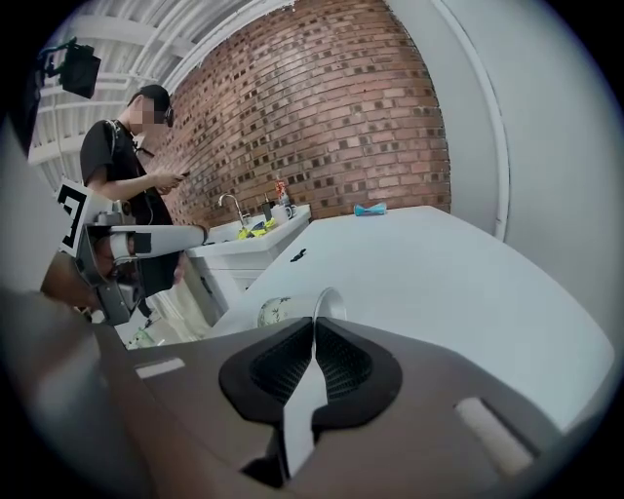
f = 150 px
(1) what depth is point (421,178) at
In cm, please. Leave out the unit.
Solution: 63.6
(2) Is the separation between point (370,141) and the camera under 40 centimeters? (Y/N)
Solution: N.
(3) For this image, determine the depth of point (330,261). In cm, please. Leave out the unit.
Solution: 32.6
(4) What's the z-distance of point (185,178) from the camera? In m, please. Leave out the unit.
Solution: 1.097
